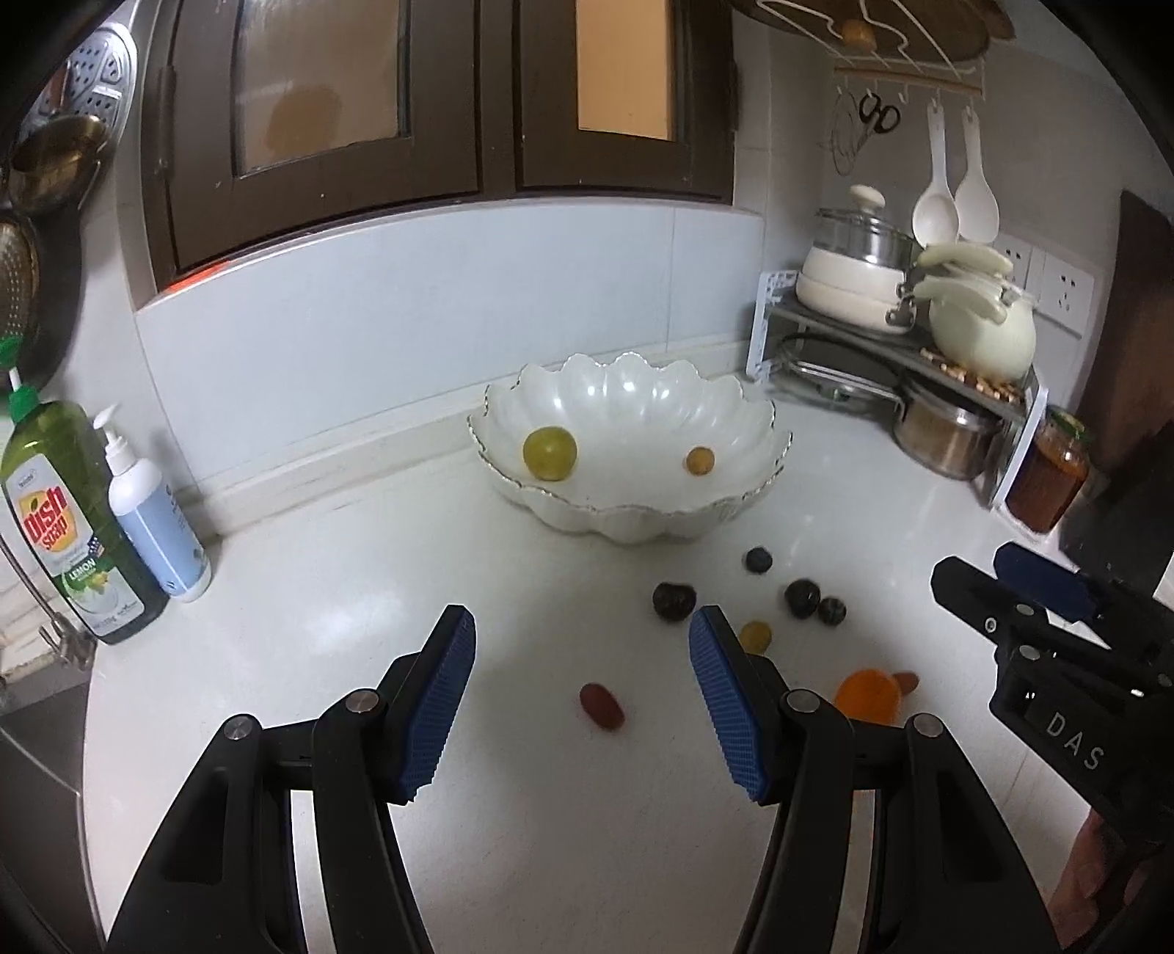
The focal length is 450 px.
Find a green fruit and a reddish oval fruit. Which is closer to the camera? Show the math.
Green fruit: pixel (548, 452), depth ≈ 39.2 cm
Reddish oval fruit: pixel (596, 700), depth ≈ 24.1 cm
Comparison: 24.1 < 39.2
Closer to the camera: reddish oval fruit
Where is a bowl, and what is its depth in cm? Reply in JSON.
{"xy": [633, 415], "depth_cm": 49.9}
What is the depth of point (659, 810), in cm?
19.7
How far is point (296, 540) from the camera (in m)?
0.363
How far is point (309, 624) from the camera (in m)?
0.289
